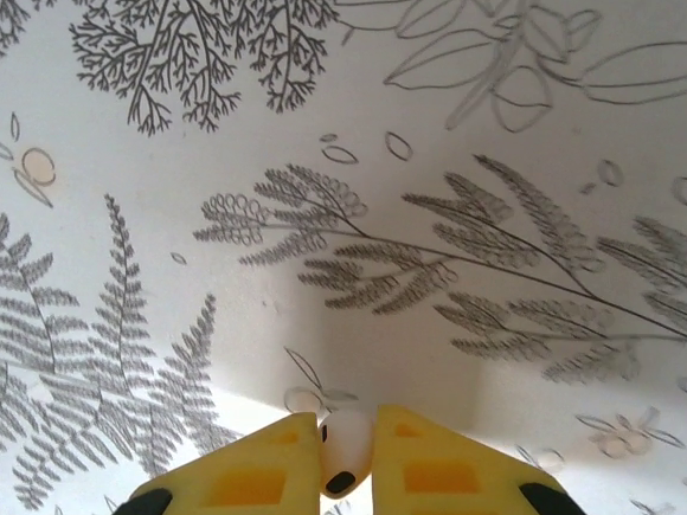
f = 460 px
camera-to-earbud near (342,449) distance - 4 inches
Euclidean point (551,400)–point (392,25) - 3 inches
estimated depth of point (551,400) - 4 inches
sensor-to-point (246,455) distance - 3 inches
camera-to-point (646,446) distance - 4 inches
